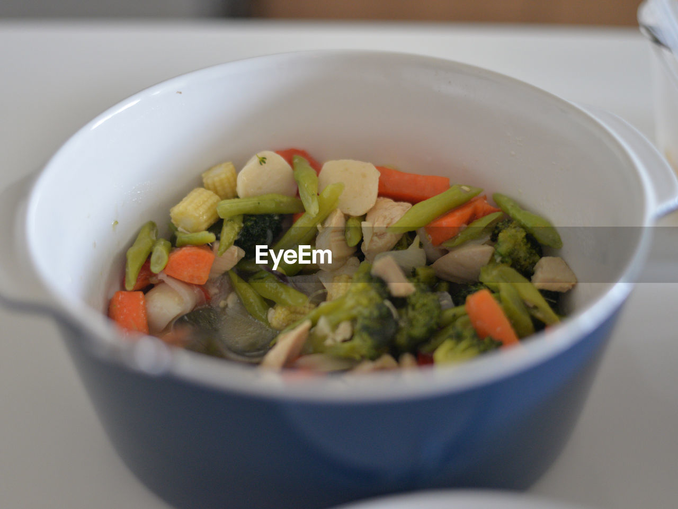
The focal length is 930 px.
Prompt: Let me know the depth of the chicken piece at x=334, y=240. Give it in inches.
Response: The chicken piece at x=334, y=240 sits about 14.8 in away.

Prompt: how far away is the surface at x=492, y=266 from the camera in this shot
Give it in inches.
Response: Estimated at 14.0 in.

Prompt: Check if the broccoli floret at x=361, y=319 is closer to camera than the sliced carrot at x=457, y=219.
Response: Yes

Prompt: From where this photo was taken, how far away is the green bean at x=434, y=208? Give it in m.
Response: It's 0.372 m away.

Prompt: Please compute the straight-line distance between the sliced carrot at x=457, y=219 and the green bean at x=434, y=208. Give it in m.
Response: The distance is about 0.010 m.

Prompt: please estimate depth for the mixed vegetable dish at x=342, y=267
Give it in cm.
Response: Somewhere near 37.8 cm.

